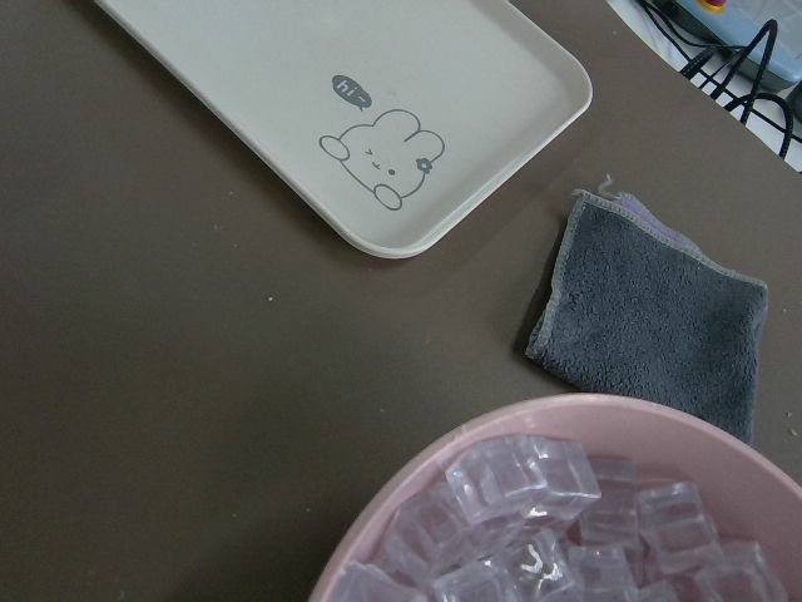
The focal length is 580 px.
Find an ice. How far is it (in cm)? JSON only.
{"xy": [678, 529], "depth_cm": 20.6}
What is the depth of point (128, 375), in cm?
24.6
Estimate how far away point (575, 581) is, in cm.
20.2
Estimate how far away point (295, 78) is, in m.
0.338
